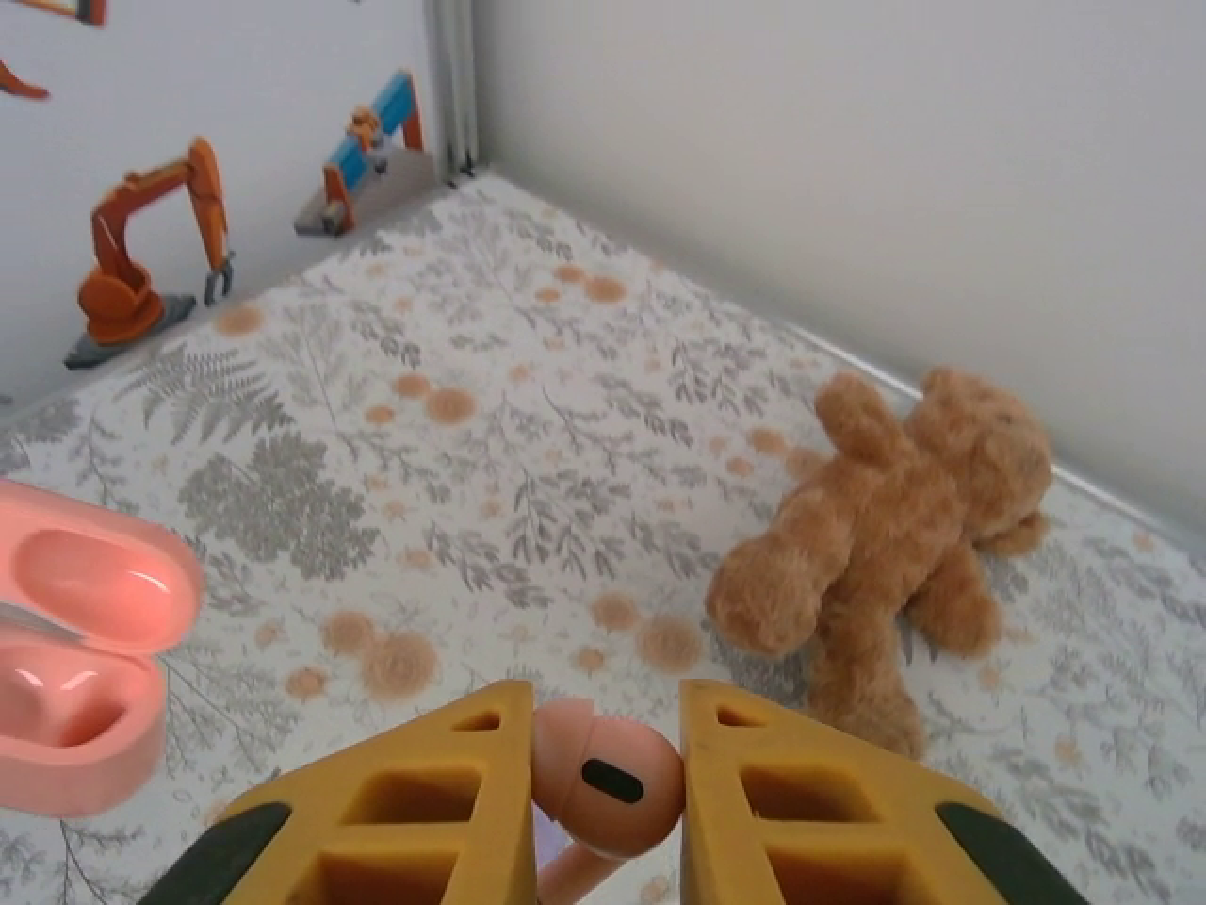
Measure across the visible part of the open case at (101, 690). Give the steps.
Physical span ≈ 5.1 cm
Endpoints: (101, 510), (101, 811)
Span in pixels = 811 − 510 = 301 px
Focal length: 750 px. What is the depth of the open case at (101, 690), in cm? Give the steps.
Depth = focal length × physical span / span in pixels = 750 × 5.1 / 301 = 12.7 cm
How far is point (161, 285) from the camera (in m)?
0.682
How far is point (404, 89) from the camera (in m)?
0.783
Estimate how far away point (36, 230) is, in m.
0.577
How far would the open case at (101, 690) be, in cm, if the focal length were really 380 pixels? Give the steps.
Depth = focal length × physical span / span in pixels = 380 × 5.1 / 301 = 6.4 cm
